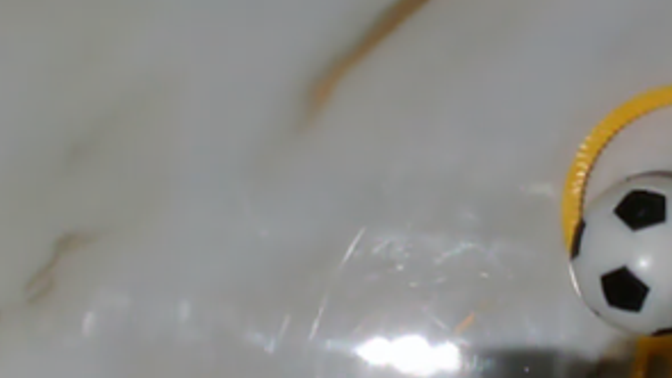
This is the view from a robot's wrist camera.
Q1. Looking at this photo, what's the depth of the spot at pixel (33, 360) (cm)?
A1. 27.8 cm

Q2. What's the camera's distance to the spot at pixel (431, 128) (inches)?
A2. 10.0 in

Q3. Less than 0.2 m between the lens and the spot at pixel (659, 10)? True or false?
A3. false

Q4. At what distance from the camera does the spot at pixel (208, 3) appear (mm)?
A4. 270 mm

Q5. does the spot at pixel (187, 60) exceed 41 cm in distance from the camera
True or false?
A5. false

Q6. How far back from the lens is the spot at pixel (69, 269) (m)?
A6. 0.276 m

